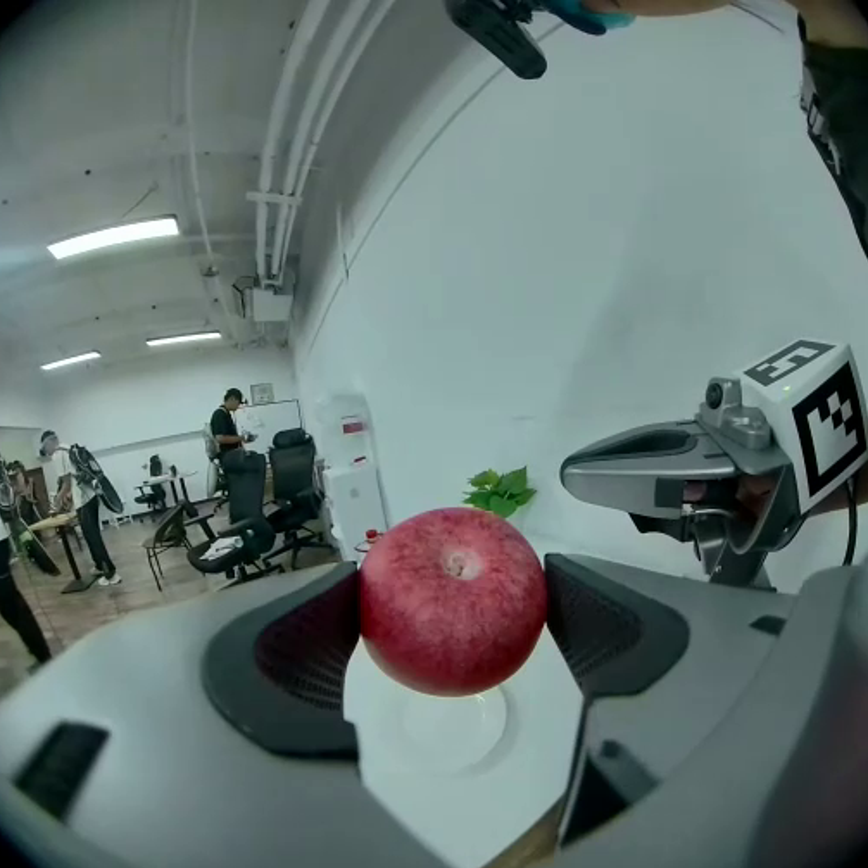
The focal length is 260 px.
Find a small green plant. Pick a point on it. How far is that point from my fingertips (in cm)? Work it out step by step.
Where the fingertips would meet: at (463, 554), depth ≈ 11.0 cm
Small green plant: at (509, 497), depth ≈ 60.1 cm
Ahead = object depth - fingertip depth = 60.1 - 11.0 = 49.1 cm
Right of the fingertips ≈ 14.6 cm
Down from the fingertips ≈ 9.6 cm
Distance = √(ahead² + right² + down²) = √(49.1² + 14.6² + 9.6²) = 52.1 cm
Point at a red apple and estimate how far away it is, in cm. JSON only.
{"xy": [452, 591], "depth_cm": 6.7}
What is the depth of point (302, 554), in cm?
203.5
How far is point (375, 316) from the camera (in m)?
1.279
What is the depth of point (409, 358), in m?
1.046
